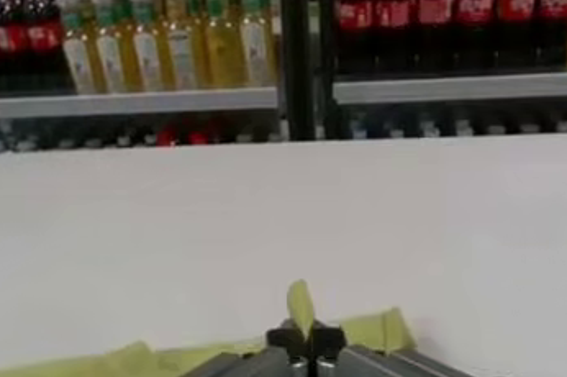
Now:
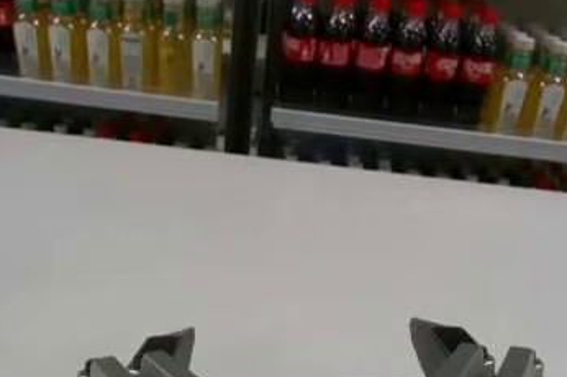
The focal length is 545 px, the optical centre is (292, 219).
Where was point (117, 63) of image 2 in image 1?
[168, 64]
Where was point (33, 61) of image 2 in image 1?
[87, 77]
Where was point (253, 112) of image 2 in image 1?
[313, 91]
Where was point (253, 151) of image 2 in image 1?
[319, 132]
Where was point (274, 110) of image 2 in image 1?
[336, 86]
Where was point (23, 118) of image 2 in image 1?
[87, 136]
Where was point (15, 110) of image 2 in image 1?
[79, 129]
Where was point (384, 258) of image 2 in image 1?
[496, 240]
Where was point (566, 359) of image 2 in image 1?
out of view
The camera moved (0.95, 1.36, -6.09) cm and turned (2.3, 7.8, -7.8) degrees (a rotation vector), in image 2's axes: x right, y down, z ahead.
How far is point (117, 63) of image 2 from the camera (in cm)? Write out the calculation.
In image 1: (168, 64)
Lens distortion: small
Corrected for the turn = (168, 64) rotated by (-2.3, -7.8, 7.8) degrees = (111, 61)
Shift in x = 111 − 117 = -6 px, too small to triangulate
Depth ≈ 109.6 cm
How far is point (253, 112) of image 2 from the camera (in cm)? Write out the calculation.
In image 1: (313, 91)
Lens distortion: small
Corrected for the turn = (313, 91) rotated by (-2.3, -7.8, 7.8) degrees = (255, 113)
Shift in x = 255 − 253 = 2 px, too small to triangulate
Depth ≈ 103.7 cm
